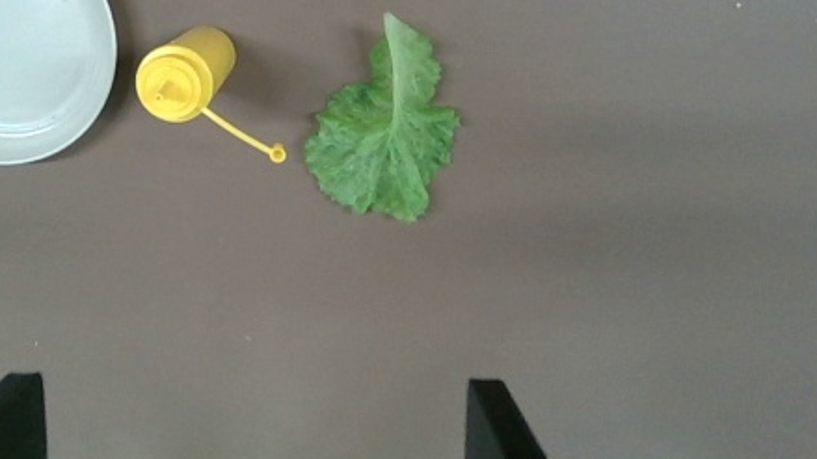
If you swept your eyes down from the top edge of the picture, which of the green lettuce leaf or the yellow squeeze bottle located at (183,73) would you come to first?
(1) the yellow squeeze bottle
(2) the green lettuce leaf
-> (1)
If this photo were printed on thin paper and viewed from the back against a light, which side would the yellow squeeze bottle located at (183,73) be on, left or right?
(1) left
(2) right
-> (2)
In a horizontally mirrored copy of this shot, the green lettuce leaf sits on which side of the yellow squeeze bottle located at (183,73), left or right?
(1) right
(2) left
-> (2)
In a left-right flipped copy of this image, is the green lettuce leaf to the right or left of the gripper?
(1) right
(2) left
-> (2)
